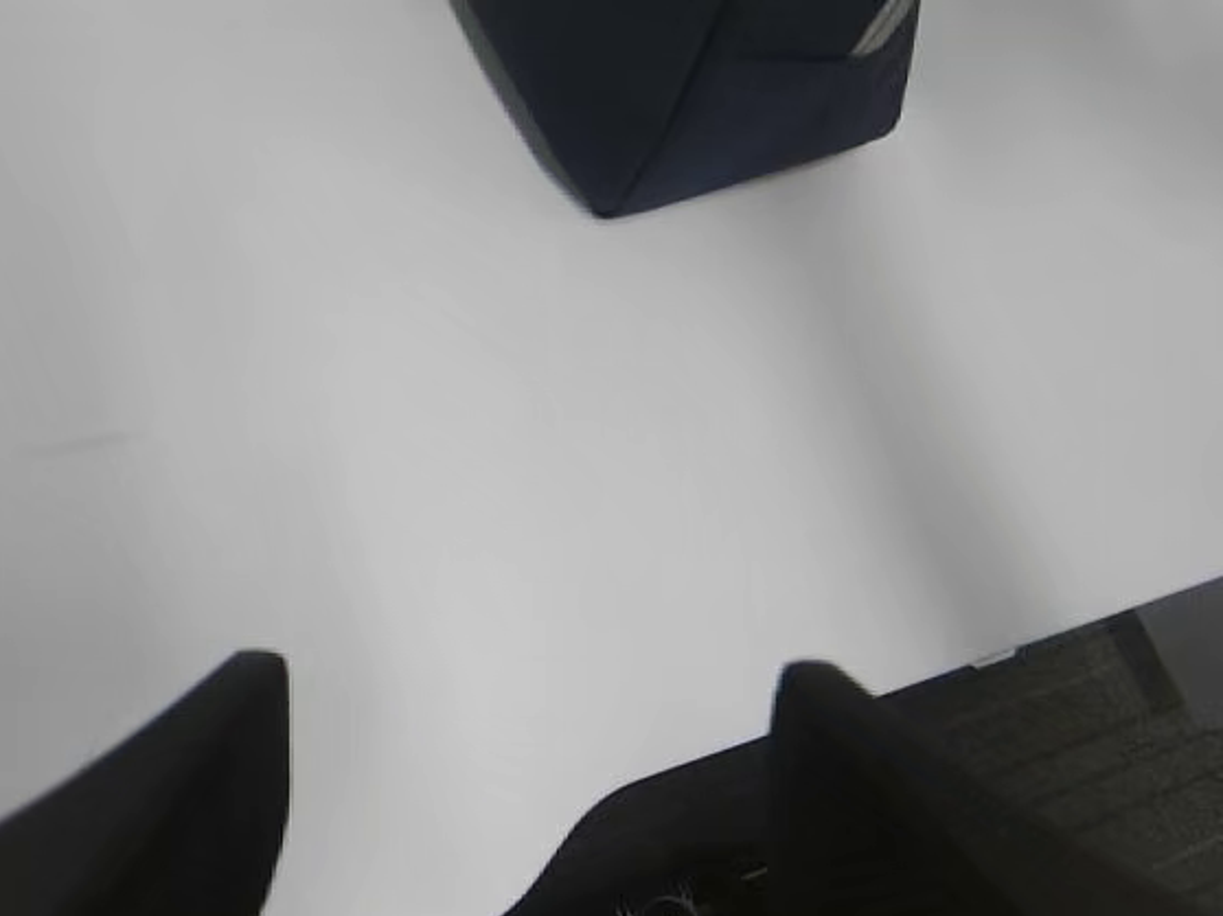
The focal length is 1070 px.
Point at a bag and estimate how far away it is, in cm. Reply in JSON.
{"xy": [656, 104], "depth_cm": 39.0}
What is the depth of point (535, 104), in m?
0.452
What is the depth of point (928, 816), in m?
0.085
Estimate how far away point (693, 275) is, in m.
0.443
